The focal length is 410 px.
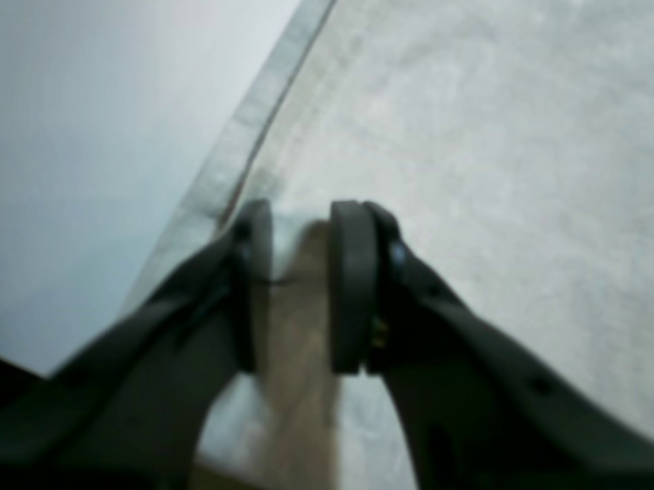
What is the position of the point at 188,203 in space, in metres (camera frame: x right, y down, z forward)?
(-0.044, -0.013, 0.127)

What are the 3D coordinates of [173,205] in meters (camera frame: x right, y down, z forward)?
(-0.048, -0.012, 0.126)

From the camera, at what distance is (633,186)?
15.0cm

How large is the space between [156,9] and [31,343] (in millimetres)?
109

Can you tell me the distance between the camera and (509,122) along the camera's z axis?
0.144 meters

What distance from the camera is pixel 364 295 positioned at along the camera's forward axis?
3.53 inches

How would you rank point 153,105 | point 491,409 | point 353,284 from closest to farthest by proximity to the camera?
1. point 491,409
2. point 353,284
3. point 153,105

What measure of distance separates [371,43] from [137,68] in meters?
0.075

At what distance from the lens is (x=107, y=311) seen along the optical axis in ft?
0.396

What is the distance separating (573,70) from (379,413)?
0.447ft

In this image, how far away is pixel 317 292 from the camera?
12.3cm

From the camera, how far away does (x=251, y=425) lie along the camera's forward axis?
0.419 ft

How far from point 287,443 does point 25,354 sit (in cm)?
8.4

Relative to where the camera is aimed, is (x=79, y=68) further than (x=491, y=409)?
Yes

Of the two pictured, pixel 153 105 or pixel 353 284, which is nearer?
pixel 353 284

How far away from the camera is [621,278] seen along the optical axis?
14.8cm

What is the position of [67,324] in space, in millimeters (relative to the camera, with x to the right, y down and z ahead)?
(-79, 24, 118)

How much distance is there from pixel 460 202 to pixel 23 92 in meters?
0.142

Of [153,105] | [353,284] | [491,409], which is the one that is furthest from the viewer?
[153,105]

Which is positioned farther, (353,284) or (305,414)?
(305,414)

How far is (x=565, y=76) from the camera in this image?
0.485ft

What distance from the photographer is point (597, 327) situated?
147 millimetres

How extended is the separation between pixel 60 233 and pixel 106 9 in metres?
0.071
